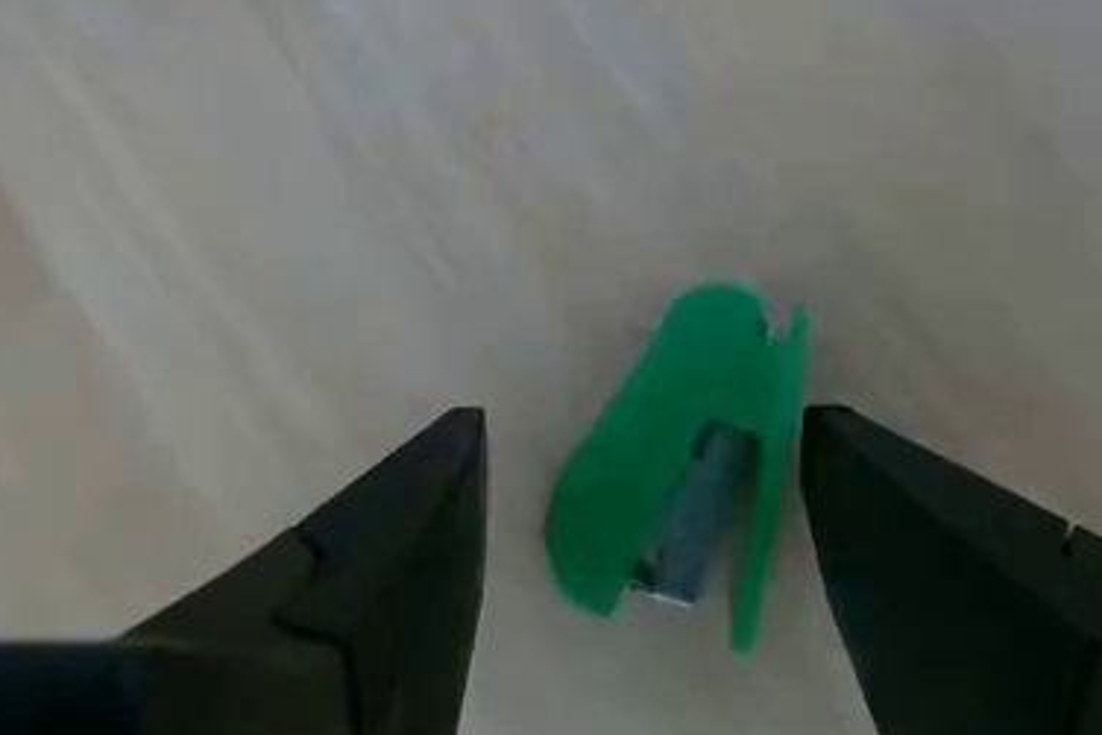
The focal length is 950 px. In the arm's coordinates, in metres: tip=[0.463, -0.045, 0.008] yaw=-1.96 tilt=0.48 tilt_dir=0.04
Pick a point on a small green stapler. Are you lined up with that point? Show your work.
Small green stapler: at (678, 464)
Where the gripper would land: (643, 437)
Error right in the picture ≈ 0.004 m
Error up in the picture ≈ -0.003 m
Picture right, in the arm's axes = (cos(yaw), sin(yaw)) = (cos(-1.96), sin(-1.96)) = (-0.379, -0.925)
Picture up, in the arm's axes = (-sin(yaw), cos(yaw)) = (0.925, -0.379)
Move = error right × picture right + error up × picture up = 0.004 × (-0.379, -0.925) + (-0.003) × (0.925, -0.379) = (-0.004, -0.003) m
New position = tip + move = (0.463, -0.045) + (-0.004, -0.003) = (0.459, -0.048) m
Distance to move = √((-0.004)² + (-0.003)²) = 0.005 m
Lined up (within 0.02 m)? 0.005 < 0.02, so yes
